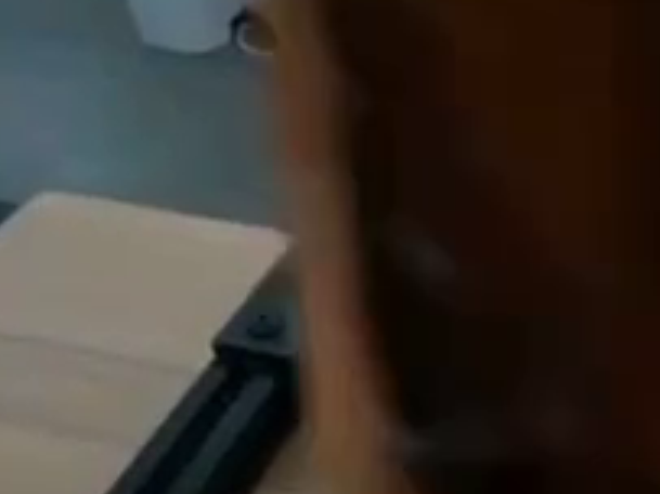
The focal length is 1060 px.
Depth of the spot at pixel column 606, row 131 from the viewer?
A) 11.1 centimeters
B) 2.5 centimeters
C) 5.3 centimeters
D) 1.2 centimeters
=> C) 5.3 centimeters
Checking: how far is the spot at pixel column 232, row 30 from my camera right now?
A) 183.5 centimeters
B) 261.5 centimeters
C) 90.4 centimeters
D) 128.8 centimeters
=> B) 261.5 centimeters
Say the depth of the spot at pixel column 521, row 8.
A) 5.3 centimeters
B) 16.0 centimeters
C) 27.7 centimeters
D) 9.2 centimeters
=> A) 5.3 centimeters
Say the depth of the spot at pixel column 177, row 232.
A) 7.7 centimeters
B) 12.8 centimeters
C) 21.3 centimeters
D) 35.4 centimeters
=> D) 35.4 centimeters
which of the spot at pixel column 66, row 27 and the spot at pixel column 76, row 251 does the camera see from farther away
A) the spot at pixel column 76, row 251
B) the spot at pixel column 66, row 27
=> B) the spot at pixel column 66, row 27
Camera distance of the spot at pixel column 482, row 482?
A) 11.9 centimeters
B) 5.9 centimeters
=> B) 5.9 centimeters
How far is the spot at pixel column 232, row 30 away from the spot at pixel column 521, row 8?
A) 261.3 centimeters
B) 543.8 centimeters
C) 125.5 centimeters
D) 1131.9 centimeters
=> A) 261.3 centimeters
